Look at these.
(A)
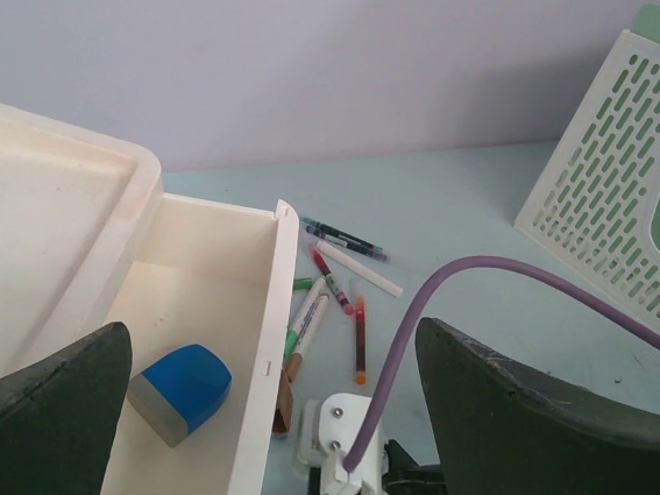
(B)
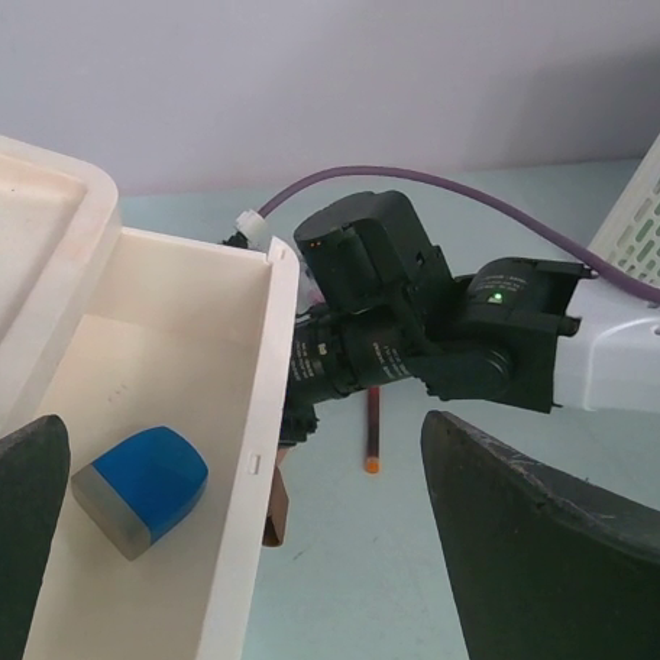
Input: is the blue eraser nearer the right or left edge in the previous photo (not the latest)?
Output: left
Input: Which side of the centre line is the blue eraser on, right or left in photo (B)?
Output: left
